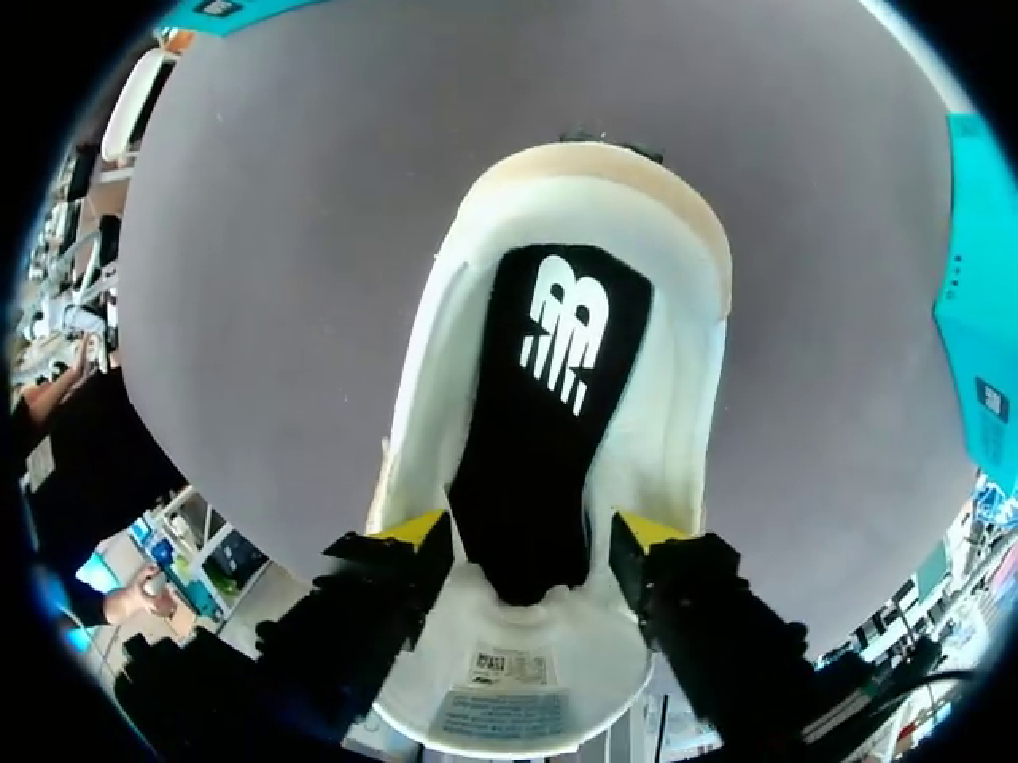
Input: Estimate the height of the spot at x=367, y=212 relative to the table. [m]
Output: 0.000 meters
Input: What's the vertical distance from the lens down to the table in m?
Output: 0.163 meters
